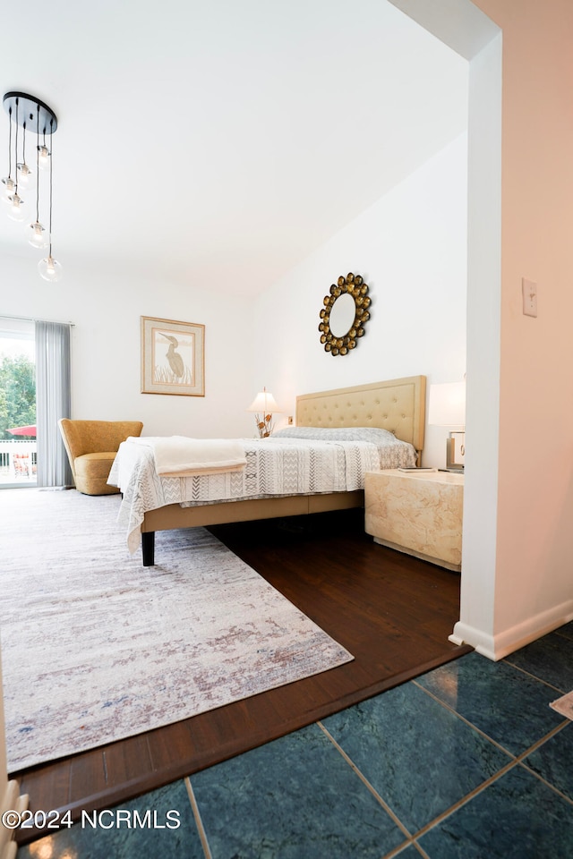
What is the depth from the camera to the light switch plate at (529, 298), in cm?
128.0
